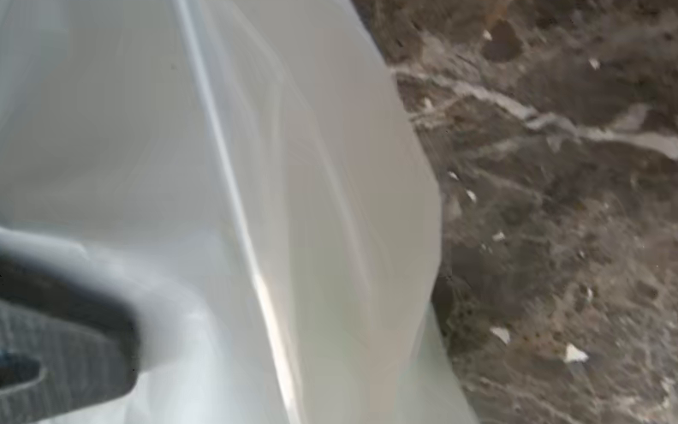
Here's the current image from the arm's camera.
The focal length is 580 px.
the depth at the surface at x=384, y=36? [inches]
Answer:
11.1in
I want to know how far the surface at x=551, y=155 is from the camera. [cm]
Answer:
23.1cm
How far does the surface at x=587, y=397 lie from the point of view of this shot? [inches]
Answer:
8.6in
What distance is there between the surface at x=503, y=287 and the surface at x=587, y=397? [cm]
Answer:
4.7cm
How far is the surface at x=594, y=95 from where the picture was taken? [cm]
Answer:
22.4cm
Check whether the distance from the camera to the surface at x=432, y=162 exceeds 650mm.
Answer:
no
